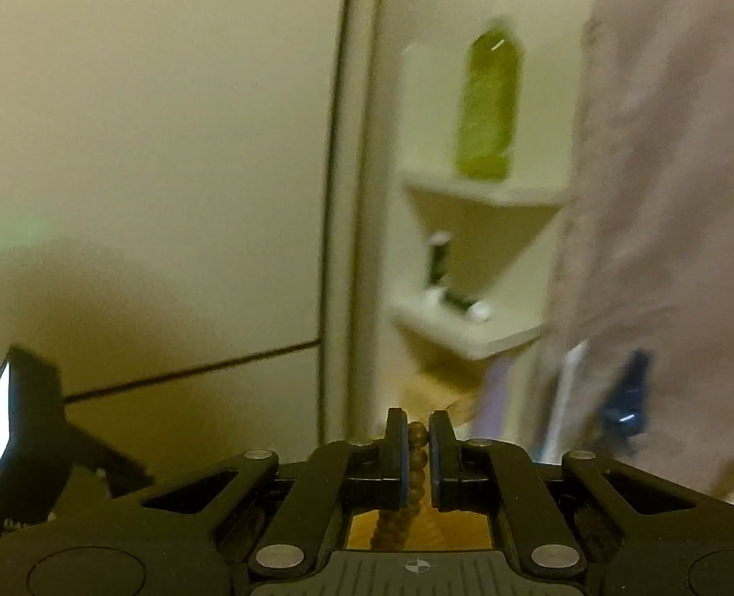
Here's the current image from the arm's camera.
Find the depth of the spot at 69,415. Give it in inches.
18
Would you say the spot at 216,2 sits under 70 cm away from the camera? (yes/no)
Yes
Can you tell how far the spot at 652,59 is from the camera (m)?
0.28
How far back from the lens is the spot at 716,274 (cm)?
27
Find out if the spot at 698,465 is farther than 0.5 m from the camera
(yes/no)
No
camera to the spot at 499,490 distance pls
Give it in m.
0.07
